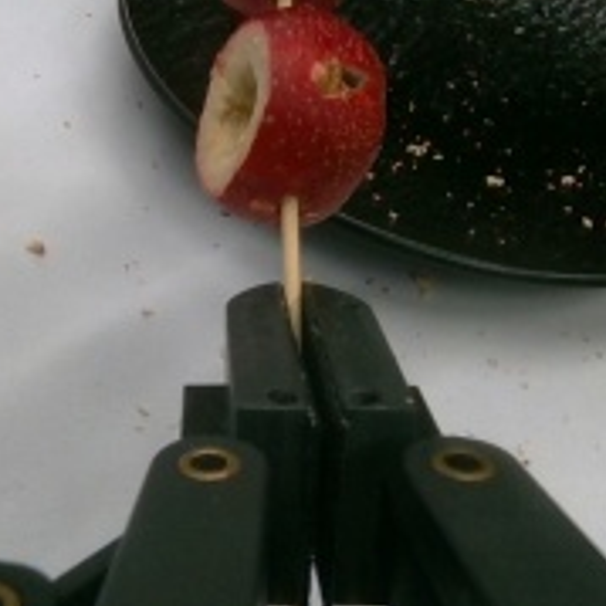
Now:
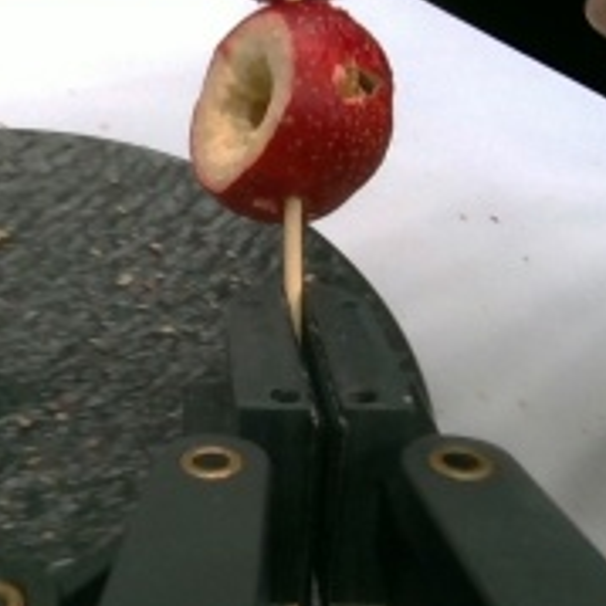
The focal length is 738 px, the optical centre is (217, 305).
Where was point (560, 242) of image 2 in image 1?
out of view
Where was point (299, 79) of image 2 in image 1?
moved
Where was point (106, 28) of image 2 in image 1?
out of view
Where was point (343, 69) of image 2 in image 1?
moved
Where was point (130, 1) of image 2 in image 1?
out of view
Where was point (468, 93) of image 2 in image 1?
out of view
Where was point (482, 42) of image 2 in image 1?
out of view
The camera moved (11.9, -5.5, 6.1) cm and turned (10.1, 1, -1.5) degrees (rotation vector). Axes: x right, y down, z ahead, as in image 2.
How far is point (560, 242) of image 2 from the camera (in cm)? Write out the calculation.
Same point in image 1: out of view, so can't triangulate
Depth ~ 30.9 cm
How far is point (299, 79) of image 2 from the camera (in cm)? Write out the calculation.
Same point in image 1: it moved, so can't triangulate
Depth ~ 9.8 cm
